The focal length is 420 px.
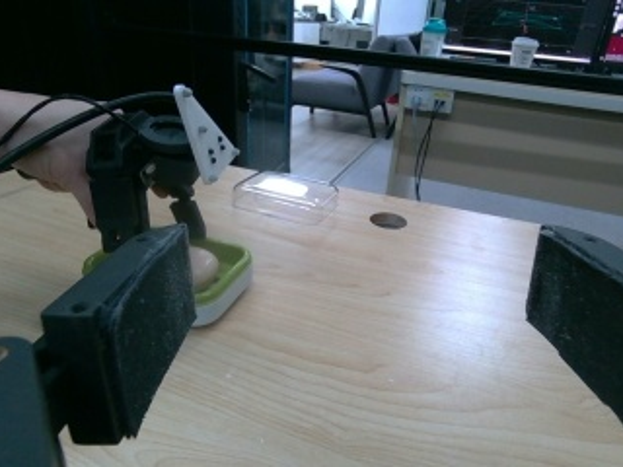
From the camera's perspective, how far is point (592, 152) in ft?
3.664

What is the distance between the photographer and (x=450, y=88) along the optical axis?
1.146m

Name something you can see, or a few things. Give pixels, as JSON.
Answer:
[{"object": "dish", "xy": [228, 265]}]

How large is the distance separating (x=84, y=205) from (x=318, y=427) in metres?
0.230

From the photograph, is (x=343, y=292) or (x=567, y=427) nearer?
(x=567, y=427)

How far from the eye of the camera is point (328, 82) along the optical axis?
262.4 centimetres

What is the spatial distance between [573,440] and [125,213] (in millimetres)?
339

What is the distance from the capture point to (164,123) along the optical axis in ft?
1.029

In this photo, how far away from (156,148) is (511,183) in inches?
45.85

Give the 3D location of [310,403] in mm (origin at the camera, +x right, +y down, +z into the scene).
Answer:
(0, 115, 287)

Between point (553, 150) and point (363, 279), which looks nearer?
point (363, 279)

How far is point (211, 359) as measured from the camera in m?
0.321

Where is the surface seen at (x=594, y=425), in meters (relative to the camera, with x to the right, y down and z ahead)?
(0.193, 0.131, 0.275)

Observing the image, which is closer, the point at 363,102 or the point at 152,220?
the point at 152,220

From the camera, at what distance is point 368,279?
423 mm

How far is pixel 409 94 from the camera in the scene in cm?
118.5

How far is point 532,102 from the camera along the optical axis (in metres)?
1.108

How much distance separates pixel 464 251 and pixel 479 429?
9.66 inches
